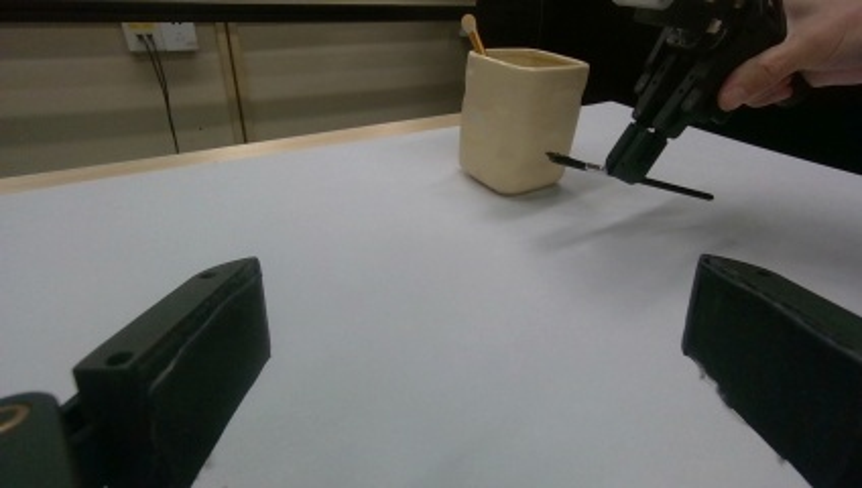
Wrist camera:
How far should the jaws open to grab the cup at (521,116), in millimeters?
Answer: 100 millimeters
What distance separates the cup at (521,116) from the camera, in millimeters?
Answer: 350 millimeters
